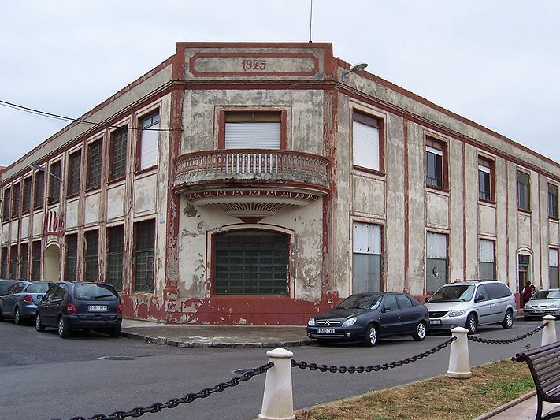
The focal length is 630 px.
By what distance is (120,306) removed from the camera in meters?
17.5

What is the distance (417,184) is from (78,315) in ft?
48.9

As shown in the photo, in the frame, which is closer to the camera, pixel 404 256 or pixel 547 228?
pixel 404 256

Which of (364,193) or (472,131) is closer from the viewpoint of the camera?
(364,193)

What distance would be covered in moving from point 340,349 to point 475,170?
708 inches

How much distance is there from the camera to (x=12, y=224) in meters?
41.0

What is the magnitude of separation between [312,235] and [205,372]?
1080 cm

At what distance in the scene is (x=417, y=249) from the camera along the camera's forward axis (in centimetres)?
2554

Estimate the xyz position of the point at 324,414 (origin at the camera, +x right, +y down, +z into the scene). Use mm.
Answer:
(509, 2322, 7104)

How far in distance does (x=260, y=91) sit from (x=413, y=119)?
7663 millimetres

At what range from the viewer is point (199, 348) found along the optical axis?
1544 cm

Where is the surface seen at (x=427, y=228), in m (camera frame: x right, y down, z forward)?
(6.20, 0.76, 26.30)

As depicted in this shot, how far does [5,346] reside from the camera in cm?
1492

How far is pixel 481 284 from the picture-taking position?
825 inches

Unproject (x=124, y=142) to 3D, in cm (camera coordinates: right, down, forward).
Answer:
(-646, -282, 2620)

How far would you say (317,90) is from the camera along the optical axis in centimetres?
2147

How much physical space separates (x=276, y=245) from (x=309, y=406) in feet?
44.5

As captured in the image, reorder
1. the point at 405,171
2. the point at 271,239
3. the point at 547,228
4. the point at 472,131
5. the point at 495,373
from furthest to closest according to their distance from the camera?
the point at 547,228 → the point at 472,131 → the point at 405,171 → the point at 271,239 → the point at 495,373

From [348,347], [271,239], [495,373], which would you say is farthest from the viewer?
[271,239]

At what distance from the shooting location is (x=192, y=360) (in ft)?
41.6

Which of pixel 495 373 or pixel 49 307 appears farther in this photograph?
pixel 49 307

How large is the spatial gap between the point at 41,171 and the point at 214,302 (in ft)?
66.6

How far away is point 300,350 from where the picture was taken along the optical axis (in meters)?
14.9
